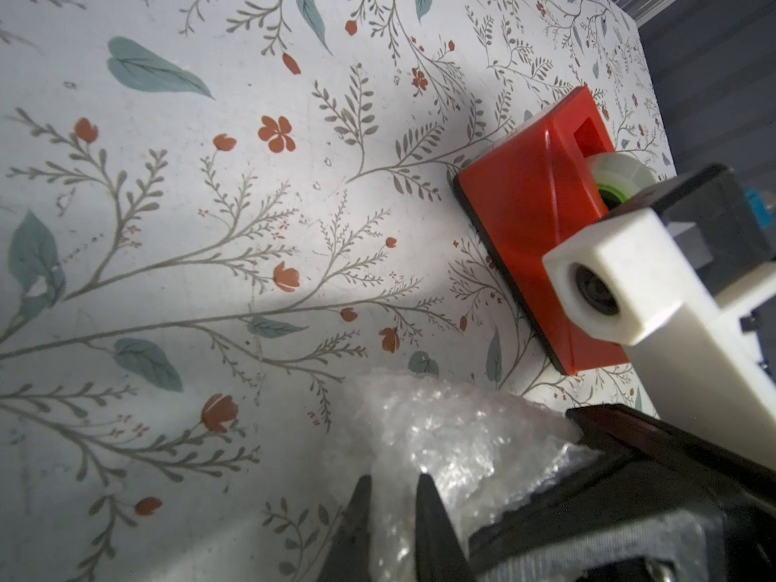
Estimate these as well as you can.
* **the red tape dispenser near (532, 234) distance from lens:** 192 millimetres
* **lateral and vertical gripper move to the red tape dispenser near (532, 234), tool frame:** Right 79 millimetres and up 33 millimetres
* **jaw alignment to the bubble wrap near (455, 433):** Right 19 millimetres and up 7 millimetres
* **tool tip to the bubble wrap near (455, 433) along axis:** 14 millimetres
